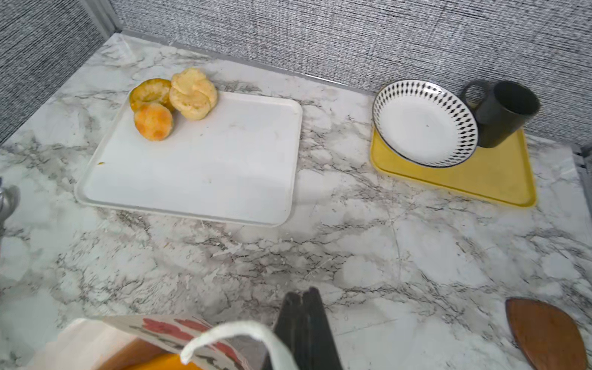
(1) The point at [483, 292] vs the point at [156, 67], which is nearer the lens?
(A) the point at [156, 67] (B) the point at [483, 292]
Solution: (B)
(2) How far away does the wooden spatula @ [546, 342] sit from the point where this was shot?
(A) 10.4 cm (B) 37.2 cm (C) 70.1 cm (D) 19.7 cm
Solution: (B)
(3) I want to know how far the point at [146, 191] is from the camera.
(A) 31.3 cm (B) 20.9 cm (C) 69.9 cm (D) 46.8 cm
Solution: (D)
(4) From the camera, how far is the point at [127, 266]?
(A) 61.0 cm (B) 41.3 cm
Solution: (B)
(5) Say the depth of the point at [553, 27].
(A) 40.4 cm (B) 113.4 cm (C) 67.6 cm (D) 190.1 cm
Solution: (A)
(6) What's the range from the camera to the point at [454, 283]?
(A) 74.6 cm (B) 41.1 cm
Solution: (B)
